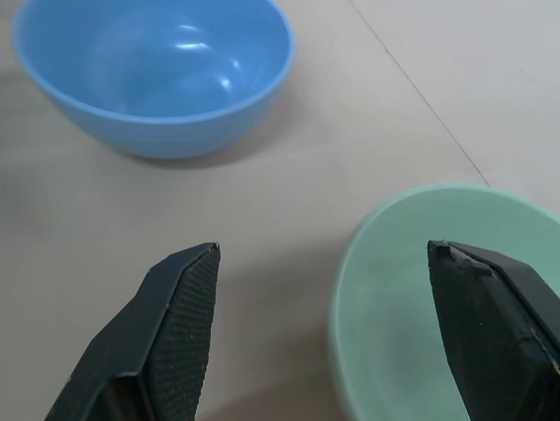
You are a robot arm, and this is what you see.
farther target (the spot at column 135, row 167, the spot at column 206, row 301) - the spot at column 135, row 167
farther object (the spot at column 488, row 227 | the spot at column 211, row 158) - the spot at column 211, row 158
the spot at column 144, row 84 distance from lens - 0.229 metres
depth reading for the spot at column 357, row 114 - 0.262 metres
